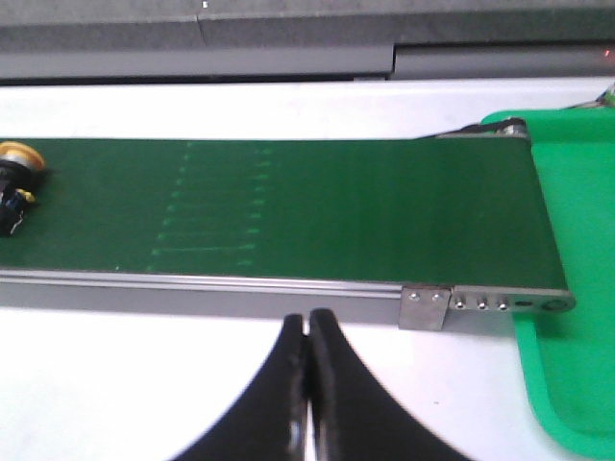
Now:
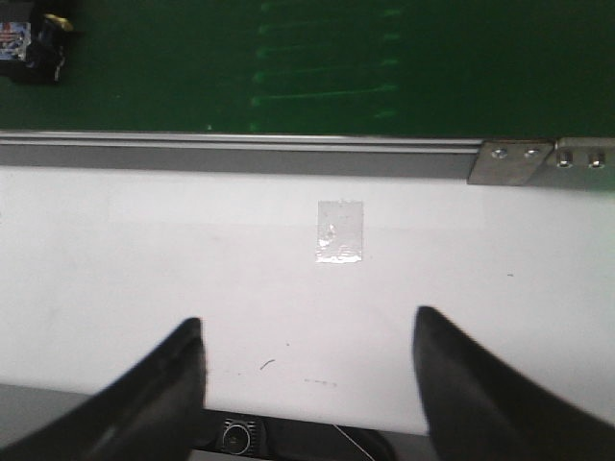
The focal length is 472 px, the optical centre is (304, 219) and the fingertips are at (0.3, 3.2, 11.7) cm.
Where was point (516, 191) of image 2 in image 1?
[436, 335]
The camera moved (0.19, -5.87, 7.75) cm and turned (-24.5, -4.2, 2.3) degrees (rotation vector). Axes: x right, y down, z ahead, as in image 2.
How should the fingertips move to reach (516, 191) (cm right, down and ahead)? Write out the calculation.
Match in image 1: (436, 335)
Lens distortion: small
Corrected for the turn = (436, 335) rotated by (24.5, 4.2, -2.3) degrees = (474, 124)
Parallax in y = 124 - 191 = -67 px
Pixels from centre = 124 - 219 = -95 px
Depth = (focal length · move down - pixels from centre · move ahead) / parallax = (472 · (-5.87) - (-95) · 7.75) / (-67) = (-2770.64 - (-736.25)) / (-67) = -2034.39 / (-67) = 30.4 cm
Right of the camera = (x - centre x) · depth / focal length = (516 - 304) · 30.4 / 472 = 13.7 cm
Down from the camera = (y - centre y) · depth / focal length = (191 - 219) · 30.4 / 472 = -1.8 cm
From the fingertips = (right, down, depth) - fingertips = (13.7, -1.8, 30.4) - (0.3, 3.2, 11.7) = (13.4, -5.0, 18.7) cm
Is that point where the fingertips would close? no
